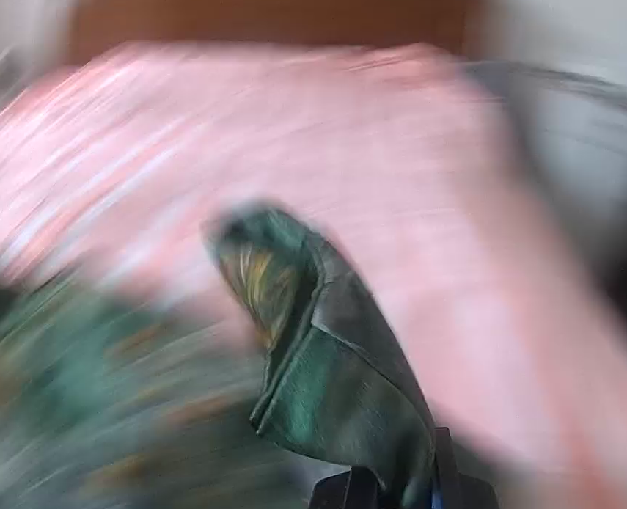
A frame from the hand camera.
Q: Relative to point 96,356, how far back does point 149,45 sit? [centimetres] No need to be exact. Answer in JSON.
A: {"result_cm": 129}
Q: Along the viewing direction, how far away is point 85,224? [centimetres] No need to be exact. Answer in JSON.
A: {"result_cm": 56}
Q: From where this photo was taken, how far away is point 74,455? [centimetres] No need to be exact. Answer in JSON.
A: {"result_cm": 22}
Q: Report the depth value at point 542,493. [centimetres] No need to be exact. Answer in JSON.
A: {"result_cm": 25}
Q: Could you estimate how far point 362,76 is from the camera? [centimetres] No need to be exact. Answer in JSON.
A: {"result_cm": 147}
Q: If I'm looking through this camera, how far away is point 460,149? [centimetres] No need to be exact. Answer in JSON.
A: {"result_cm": 118}
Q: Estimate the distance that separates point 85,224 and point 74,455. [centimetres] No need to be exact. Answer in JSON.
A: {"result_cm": 40}
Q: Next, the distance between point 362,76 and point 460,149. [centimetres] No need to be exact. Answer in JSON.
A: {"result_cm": 50}
